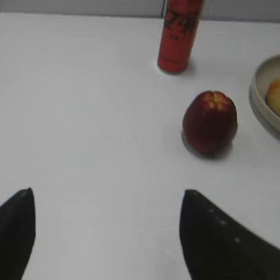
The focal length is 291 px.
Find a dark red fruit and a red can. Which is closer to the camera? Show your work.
Dark red fruit: pixel (210, 123), depth ≈ 39.0 cm
Red can: pixel (179, 35), depth ≈ 47.8 cm
Comparison: 39.0 < 47.8
Closer: dark red fruit
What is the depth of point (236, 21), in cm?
65.3
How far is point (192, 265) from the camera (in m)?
0.106
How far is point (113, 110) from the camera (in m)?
0.483
